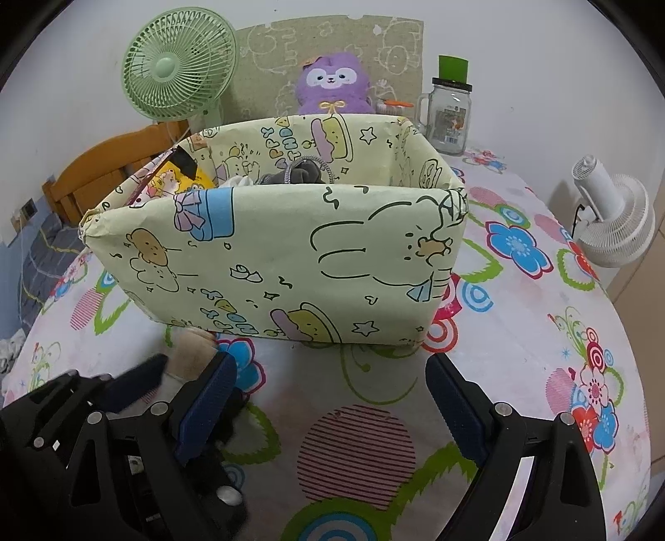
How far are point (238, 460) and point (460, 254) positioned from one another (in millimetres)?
217

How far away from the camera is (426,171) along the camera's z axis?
0.348ft

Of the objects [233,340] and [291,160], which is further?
[291,160]

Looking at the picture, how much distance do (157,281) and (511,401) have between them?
21.2 cm

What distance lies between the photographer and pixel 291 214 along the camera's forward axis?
0.264 ft

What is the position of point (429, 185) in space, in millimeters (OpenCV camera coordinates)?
(43, -43, 100)

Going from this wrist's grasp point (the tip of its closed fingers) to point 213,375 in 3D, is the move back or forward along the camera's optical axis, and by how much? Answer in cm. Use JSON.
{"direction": "back", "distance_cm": 4.1}

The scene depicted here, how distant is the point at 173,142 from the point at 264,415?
26.06 inches

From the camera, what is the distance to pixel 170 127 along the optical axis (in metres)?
0.447

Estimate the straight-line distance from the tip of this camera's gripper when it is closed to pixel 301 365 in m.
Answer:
0.023

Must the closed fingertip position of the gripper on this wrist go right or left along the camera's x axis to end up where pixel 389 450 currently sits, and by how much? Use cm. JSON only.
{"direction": "right", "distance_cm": 2.8}

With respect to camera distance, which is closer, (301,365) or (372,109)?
(301,365)

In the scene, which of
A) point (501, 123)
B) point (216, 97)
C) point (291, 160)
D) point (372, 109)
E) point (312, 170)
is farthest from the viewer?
point (501, 123)

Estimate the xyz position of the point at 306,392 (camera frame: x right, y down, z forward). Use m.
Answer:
(-0.013, 0.058, 0.129)

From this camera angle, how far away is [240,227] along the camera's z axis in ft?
0.282

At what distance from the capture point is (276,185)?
0.078m

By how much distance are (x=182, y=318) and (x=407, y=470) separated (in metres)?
0.154

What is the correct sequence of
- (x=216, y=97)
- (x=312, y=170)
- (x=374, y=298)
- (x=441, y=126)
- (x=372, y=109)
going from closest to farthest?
(x=374, y=298) < (x=312, y=170) < (x=216, y=97) < (x=441, y=126) < (x=372, y=109)

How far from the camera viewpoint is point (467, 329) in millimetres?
149

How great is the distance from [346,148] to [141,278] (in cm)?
18.0

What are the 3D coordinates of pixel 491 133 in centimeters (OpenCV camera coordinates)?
(37.7, -35.6, 43.6)

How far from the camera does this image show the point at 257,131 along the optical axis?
18.7 cm

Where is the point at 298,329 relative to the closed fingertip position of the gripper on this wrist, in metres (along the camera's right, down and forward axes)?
(-0.018, -0.013, 0.004)

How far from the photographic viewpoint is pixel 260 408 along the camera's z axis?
0.406 ft

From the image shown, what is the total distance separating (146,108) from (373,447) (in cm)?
53.2

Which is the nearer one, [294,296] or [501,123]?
[294,296]

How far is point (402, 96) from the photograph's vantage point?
16.60 inches
